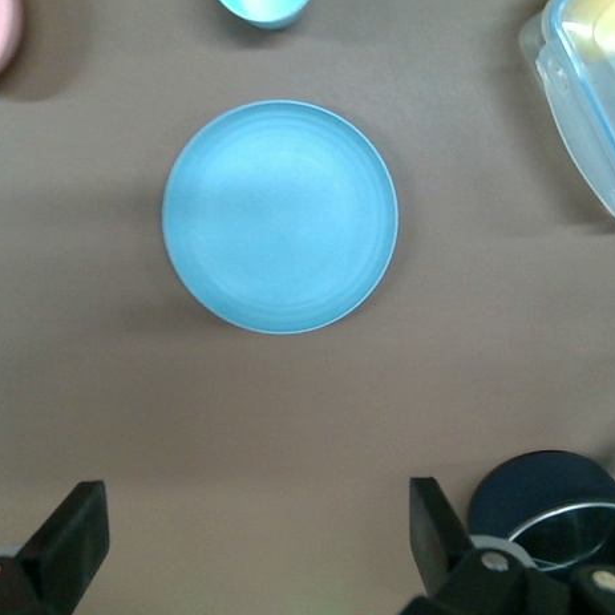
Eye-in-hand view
(1) Can you estimate how wide the blue plate at (280, 199) actually is? Reply in plain English.
Solution: 8.1 inches wide.
